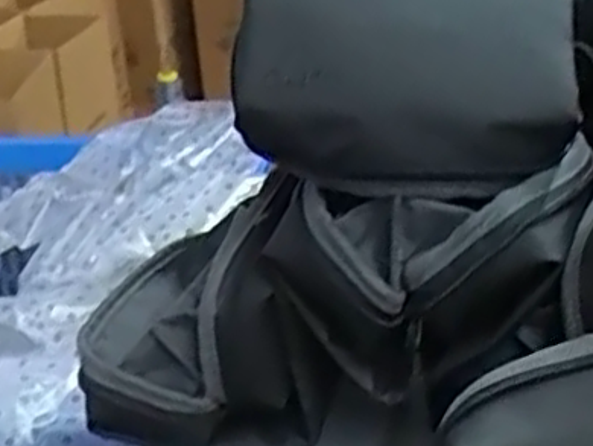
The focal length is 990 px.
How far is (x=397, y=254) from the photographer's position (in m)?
0.467

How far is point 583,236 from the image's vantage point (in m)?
0.453

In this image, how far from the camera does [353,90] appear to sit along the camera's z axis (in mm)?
467

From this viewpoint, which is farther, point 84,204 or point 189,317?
point 84,204

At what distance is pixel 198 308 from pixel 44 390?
0.649m

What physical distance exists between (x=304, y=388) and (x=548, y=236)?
15.0 centimetres

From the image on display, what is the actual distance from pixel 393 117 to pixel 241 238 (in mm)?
119

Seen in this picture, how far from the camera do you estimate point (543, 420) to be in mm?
335

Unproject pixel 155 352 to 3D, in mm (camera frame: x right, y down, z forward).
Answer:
(-73, 67, 521)

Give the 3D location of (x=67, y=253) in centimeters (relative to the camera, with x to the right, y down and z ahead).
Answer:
(-37.5, 5.0, 165.2)

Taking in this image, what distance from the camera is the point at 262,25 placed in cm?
47.9

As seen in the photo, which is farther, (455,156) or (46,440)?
(46,440)

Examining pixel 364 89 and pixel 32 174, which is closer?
pixel 364 89

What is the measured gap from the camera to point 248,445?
0.529 meters

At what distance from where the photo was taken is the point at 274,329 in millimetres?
500

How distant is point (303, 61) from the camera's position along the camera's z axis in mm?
476

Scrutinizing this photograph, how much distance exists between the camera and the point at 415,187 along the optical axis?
17.79 inches

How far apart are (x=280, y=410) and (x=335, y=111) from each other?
0.160 metres

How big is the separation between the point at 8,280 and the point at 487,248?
194.2 centimetres

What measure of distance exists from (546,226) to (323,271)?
0.343 ft

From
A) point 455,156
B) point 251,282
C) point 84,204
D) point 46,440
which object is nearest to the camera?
point 455,156

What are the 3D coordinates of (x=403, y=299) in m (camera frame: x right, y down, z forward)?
(0.050, 0.036, 0.464)

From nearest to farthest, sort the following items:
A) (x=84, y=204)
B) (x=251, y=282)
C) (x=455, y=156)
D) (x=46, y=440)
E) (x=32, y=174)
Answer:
(x=455, y=156) → (x=251, y=282) → (x=46, y=440) → (x=84, y=204) → (x=32, y=174)
